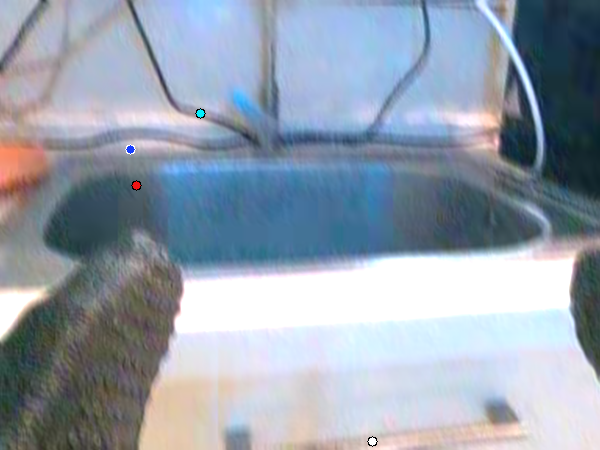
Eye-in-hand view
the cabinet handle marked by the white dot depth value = 409 millimeters.
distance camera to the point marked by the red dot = 737 millimeters.
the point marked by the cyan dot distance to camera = 842 millimeters.
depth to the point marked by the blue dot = 825 millimeters.
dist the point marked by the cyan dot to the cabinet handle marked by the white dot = 549 millimeters.
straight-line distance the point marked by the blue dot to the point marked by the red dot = 106 millimeters.
